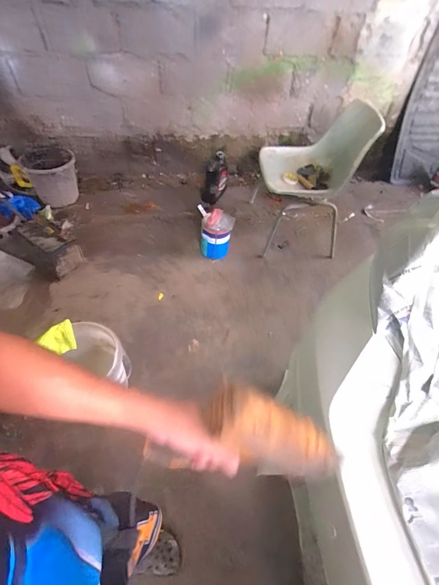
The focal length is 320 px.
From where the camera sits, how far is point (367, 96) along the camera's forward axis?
1971mm

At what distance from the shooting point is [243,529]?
1092mm

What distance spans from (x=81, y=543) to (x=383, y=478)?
56.8 cm

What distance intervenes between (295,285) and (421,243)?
1.165 metres

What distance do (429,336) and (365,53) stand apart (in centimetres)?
182.9

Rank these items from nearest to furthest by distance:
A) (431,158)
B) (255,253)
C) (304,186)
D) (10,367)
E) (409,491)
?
(10,367)
(409,491)
(304,186)
(255,253)
(431,158)

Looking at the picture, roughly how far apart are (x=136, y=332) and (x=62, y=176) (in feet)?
3.468

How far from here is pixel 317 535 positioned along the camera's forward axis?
101.7 centimetres

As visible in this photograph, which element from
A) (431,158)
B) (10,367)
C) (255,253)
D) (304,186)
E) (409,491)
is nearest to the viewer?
(10,367)

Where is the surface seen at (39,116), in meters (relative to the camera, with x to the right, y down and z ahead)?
(-1.039, -1.017, 1.865)

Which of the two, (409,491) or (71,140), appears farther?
(71,140)

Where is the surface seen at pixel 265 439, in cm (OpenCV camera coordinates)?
(5.2, 16.6, 36.4)

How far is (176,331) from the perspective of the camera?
1571 millimetres

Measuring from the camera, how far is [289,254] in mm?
1859

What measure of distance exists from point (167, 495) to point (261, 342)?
2.407ft

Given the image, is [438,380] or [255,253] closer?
[438,380]

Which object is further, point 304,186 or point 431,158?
point 431,158

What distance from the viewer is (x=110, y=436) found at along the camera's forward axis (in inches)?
46.48

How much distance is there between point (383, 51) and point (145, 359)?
201.9 cm

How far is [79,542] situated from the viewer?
0.337m

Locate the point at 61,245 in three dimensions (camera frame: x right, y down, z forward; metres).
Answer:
(-0.772, -0.230, 1.579)

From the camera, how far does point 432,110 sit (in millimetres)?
1958

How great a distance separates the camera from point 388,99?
1998 mm
